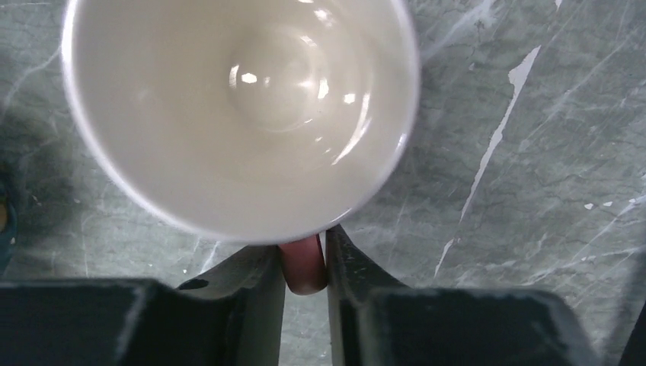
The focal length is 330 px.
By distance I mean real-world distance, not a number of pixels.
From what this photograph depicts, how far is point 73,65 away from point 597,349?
1.060ft

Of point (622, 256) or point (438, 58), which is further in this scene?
point (622, 256)

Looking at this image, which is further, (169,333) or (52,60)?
(52,60)

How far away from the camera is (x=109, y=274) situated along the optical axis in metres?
0.219

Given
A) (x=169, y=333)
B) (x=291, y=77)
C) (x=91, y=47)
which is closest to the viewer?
(x=169, y=333)

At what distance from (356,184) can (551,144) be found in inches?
5.75

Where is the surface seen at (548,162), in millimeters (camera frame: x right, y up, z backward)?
(129, 13, -185)

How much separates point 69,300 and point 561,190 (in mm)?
228

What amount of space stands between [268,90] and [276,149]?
1.14 inches

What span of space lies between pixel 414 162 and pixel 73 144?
20.0 cm

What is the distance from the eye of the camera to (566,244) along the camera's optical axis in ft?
0.657

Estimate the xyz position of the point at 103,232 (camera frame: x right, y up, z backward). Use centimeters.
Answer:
(-14.0, -3.1, -20.9)

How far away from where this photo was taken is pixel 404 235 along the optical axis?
0.664 ft

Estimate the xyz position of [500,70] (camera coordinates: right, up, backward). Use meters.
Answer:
(0.094, 0.060, -0.171)

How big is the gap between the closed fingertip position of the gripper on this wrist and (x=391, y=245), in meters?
0.077

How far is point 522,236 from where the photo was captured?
0.655 feet

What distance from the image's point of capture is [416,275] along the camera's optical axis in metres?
0.211

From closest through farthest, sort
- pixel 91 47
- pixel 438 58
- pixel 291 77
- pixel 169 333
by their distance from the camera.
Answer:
1. pixel 169 333
2. pixel 91 47
3. pixel 291 77
4. pixel 438 58

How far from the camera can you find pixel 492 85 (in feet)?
0.569

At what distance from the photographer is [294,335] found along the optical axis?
0.226 meters

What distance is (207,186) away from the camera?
0.104 m

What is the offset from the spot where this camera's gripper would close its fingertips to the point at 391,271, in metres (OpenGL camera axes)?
(0.051, -0.037, -0.061)

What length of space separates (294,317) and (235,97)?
8.9 cm

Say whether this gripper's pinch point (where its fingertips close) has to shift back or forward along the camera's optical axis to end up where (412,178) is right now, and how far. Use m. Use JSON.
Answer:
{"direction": "forward", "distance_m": 0.041}

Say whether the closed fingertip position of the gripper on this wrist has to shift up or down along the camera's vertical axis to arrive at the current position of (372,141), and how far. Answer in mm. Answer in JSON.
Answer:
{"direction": "up", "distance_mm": 31}

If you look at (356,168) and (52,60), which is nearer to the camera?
(356,168)

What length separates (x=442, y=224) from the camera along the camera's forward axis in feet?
0.653
